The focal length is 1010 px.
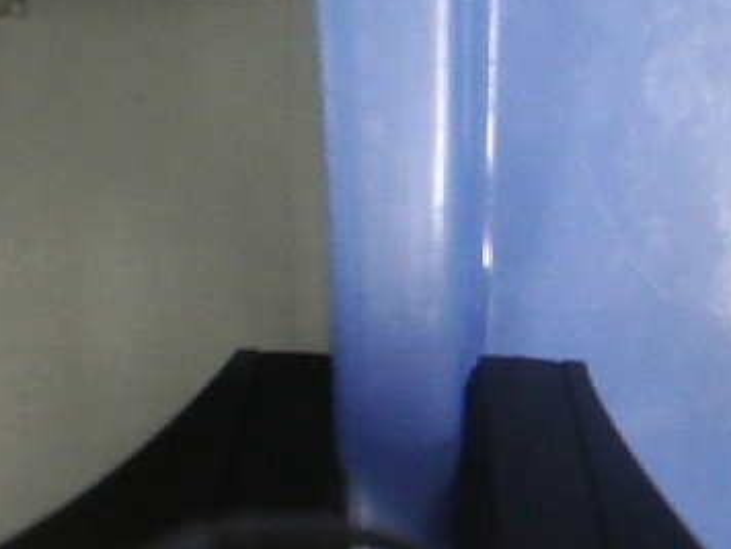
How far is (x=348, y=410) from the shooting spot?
0.321 feet

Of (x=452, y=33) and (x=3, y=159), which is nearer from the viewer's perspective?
(x=452, y=33)

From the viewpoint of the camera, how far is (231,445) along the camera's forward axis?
92 millimetres

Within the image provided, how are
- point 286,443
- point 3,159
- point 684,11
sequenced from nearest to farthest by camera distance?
point 286,443 < point 684,11 < point 3,159

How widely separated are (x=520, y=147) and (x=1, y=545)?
0.361 ft

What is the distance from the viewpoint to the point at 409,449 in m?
0.100

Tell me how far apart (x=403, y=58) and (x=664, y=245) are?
0.277 feet

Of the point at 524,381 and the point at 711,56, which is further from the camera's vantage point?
the point at 711,56

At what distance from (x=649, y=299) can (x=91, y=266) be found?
850 millimetres

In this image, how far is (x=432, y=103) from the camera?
0.318ft

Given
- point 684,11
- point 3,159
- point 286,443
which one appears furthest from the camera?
point 3,159

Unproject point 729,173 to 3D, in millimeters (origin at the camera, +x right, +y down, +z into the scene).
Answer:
(58, -16, 161)

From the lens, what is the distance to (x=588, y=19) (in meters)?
0.154

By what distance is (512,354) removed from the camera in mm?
179

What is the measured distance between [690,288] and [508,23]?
2.09 inches

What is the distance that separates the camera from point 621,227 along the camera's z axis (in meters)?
0.164

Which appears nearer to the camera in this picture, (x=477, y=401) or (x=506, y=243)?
(x=477, y=401)

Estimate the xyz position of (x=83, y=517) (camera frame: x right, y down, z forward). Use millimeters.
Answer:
(-21, 18, 79)

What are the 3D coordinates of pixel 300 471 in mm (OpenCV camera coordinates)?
(-6, 17, 91)

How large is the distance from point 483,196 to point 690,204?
0.033m

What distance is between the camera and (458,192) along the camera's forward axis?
0.321ft

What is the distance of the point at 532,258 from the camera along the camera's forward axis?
171 millimetres
